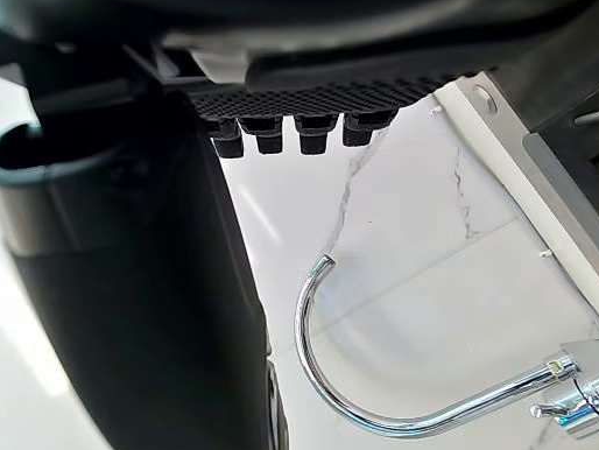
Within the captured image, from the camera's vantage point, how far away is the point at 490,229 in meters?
0.423

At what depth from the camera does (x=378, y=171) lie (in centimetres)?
44.1

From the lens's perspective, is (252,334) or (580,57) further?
(580,57)

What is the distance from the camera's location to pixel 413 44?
0.053 m

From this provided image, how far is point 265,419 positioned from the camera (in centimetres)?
7.4

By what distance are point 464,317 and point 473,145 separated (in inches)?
8.06

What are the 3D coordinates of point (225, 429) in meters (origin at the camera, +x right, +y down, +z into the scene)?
(-0.014, 0.037, 0.065)

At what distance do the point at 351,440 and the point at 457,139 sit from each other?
1.340ft

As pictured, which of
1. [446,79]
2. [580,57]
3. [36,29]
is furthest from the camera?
[580,57]

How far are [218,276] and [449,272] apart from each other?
1.400 ft

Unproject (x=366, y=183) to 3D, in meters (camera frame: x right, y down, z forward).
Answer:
(0.083, -0.052, 0.445)

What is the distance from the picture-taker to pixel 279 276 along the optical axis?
0.483 meters

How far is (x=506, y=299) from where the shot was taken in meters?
0.428

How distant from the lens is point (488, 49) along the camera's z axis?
5.5 cm

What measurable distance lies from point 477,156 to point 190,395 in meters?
0.433

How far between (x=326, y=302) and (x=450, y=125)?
0.870 ft

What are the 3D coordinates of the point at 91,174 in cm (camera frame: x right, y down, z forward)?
(-2.6, -0.6, 4.4)

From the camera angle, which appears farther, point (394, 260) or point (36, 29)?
point (394, 260)

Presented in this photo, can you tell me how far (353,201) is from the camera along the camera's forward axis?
45.1 cm

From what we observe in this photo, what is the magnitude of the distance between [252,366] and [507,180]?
0.414 meters

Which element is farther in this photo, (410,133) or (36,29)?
(410,133)

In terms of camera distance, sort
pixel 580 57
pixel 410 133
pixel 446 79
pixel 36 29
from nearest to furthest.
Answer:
pixel 36 29
pixel 446 79
pixel 580 57
pixel 410 133

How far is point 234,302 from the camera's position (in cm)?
6.4
